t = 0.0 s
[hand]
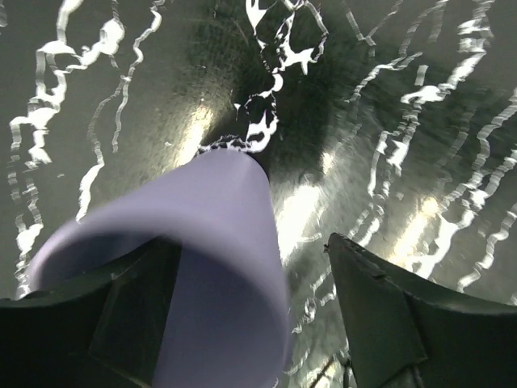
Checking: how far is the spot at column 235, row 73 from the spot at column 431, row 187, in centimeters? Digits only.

15

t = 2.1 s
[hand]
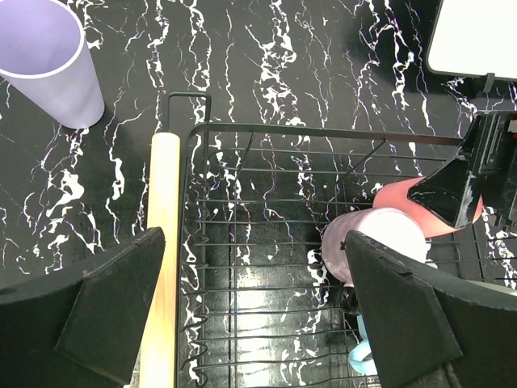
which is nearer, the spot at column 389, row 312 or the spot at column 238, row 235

spot at column 389, row 312

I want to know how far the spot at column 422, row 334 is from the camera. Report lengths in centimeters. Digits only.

8

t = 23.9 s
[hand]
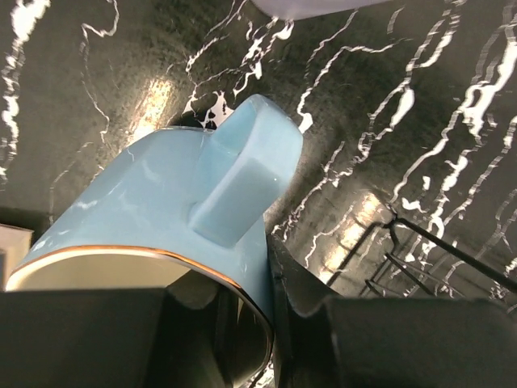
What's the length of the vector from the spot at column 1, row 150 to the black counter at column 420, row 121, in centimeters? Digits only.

29

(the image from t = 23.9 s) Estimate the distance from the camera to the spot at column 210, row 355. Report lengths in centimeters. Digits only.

6

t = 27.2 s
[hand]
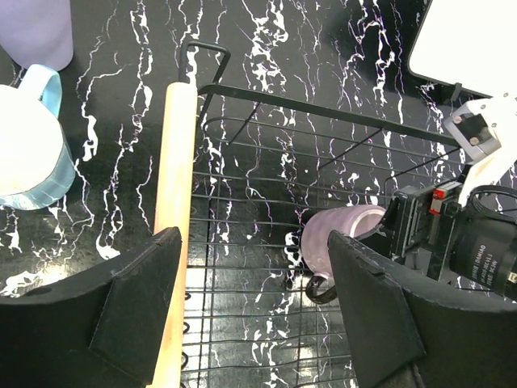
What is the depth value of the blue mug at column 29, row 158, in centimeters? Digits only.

22

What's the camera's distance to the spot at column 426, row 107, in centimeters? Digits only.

56

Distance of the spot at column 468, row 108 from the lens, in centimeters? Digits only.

22

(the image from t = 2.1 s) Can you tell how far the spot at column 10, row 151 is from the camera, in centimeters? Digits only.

37

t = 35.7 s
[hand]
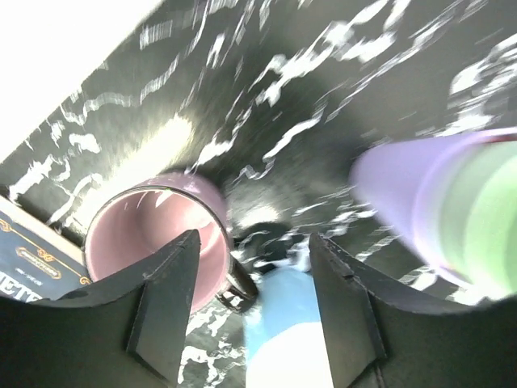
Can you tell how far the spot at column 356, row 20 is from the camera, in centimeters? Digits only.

26

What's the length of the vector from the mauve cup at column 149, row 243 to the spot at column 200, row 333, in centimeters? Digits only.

10

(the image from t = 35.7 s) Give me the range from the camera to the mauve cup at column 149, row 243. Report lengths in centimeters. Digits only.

28

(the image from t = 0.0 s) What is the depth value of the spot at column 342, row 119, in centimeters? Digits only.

20

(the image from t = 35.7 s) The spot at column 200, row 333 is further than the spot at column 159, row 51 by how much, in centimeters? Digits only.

5

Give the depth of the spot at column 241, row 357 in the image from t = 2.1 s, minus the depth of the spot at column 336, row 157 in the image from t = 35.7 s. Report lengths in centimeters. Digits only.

8

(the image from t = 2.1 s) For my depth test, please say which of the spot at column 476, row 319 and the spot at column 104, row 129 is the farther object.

spot at column 104, row 129

